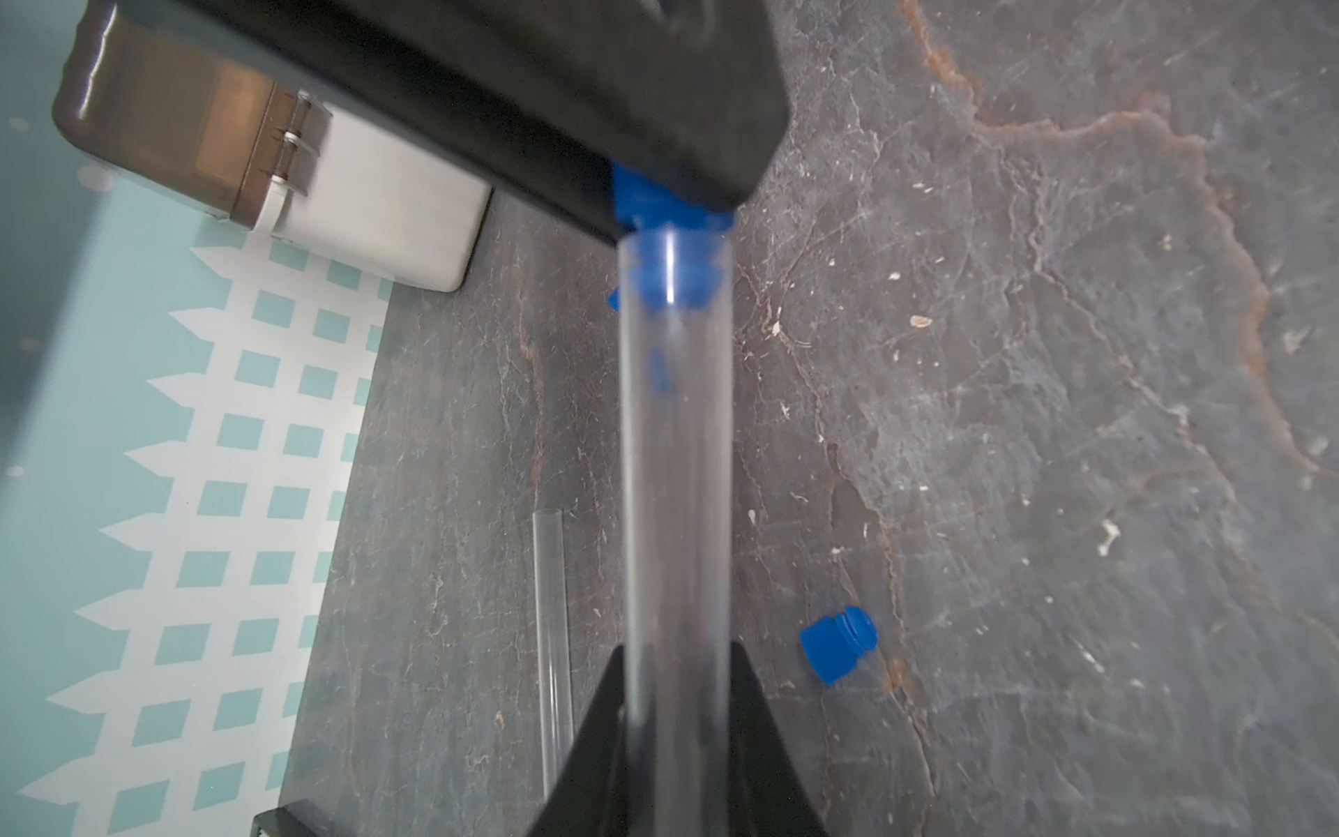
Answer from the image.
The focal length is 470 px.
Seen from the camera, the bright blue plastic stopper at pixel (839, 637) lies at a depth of 14.1 cm.
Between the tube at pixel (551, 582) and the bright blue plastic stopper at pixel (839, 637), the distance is 15.8 cm.
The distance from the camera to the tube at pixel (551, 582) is 24.7 cm.
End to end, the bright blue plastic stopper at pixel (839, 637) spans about 2.2 cm.
